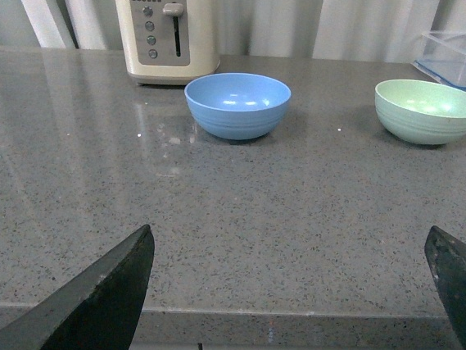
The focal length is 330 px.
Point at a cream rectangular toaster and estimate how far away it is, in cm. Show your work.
Location: (165, 25)
Edge pixels: (120, 27), (217, 23)
Span in pixels = sqrt((217 - 120)^2 + (27 - 23)^2) = 97 px
Physical span: about 15.5 cm
Distance = focal length * physical span / span in pixels = 330 * 15.5 / 97 = 52.7 cm
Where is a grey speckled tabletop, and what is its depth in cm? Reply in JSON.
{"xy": [256, 214], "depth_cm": 30.4}
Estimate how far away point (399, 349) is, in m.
0.238
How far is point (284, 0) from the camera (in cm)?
71.5
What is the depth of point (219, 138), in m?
0.425
